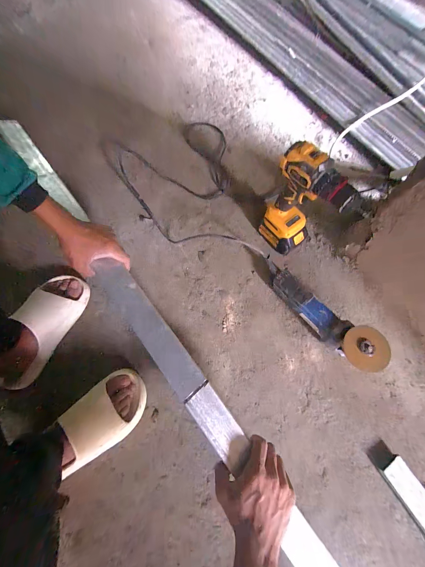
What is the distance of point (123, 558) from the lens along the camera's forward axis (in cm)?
41.4

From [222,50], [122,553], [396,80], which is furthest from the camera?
[222,50]

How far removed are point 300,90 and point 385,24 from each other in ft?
0.885

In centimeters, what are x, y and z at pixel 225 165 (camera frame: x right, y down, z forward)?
(3.9, -36.3, 69.7)

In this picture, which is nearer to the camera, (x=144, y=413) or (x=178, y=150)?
(x=144, y=413)

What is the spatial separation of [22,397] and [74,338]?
0.133 metres

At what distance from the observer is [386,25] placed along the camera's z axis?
25.71 inches

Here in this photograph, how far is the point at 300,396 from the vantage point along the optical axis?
0.495 m

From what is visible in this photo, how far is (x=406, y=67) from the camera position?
23.88 inches

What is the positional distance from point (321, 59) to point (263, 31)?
0.848 feet

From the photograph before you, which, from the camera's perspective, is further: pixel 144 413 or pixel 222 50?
pixel 222 50

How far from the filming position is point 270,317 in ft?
1.803

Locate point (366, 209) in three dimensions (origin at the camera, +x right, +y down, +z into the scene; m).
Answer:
(0.358, -0.173, 0.527)

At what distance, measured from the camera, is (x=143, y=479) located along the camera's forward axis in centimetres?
45.3

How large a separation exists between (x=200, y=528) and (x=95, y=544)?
194 mm

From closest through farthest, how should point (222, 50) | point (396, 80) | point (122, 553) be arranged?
point (122, 553) → point (396, 80) → point (222, 50)

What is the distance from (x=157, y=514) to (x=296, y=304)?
1.656 ft

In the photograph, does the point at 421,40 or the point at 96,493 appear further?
the point at 421,40

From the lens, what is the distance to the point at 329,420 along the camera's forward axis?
481mm

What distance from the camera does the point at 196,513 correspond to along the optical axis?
43.6 cm

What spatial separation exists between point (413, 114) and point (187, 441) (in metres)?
0.980

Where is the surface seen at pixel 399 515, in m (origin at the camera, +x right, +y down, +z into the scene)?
(0.355, 0.440, 0.430)

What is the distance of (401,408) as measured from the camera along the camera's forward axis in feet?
1.592
